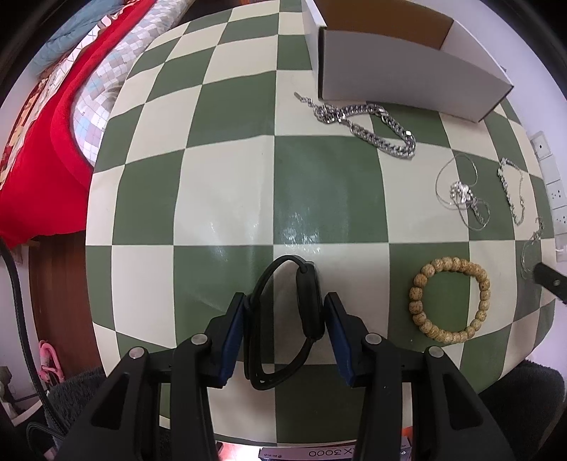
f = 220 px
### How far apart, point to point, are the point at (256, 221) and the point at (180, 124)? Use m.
0.118

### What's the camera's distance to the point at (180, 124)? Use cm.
15.7

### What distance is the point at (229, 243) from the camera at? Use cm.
13.9

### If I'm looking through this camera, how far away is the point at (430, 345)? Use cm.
11.8

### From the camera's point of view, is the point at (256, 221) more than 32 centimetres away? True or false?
false

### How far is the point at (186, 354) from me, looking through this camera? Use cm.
6.3

